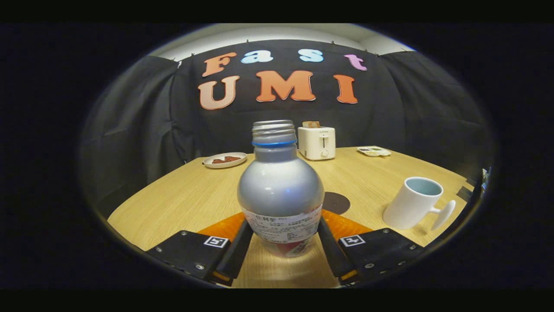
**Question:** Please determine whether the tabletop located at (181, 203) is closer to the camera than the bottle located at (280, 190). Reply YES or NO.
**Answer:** NO.

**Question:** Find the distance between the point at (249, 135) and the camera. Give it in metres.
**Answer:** Roughly 0.793 m.

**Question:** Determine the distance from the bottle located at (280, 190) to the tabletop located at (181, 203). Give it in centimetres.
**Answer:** Roughly 31.3 cm.

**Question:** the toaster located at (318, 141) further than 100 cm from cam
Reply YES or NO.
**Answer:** NO.

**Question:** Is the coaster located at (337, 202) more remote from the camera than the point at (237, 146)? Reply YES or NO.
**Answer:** NO.

